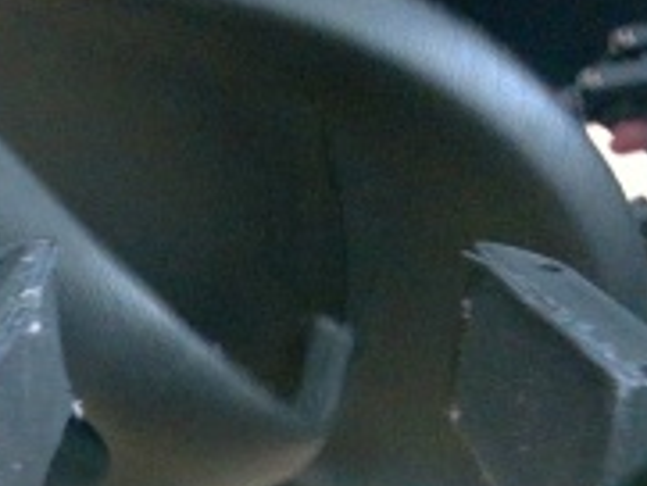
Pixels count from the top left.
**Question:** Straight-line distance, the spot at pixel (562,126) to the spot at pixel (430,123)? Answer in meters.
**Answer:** 0.022

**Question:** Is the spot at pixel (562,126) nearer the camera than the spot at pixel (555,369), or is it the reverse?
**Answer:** spot at pixel (555,369)

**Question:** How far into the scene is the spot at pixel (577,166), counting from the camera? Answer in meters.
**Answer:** 0.136

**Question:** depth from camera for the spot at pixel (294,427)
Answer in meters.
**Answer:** 0.143

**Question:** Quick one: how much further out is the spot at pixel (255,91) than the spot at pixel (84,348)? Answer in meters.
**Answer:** 0.022

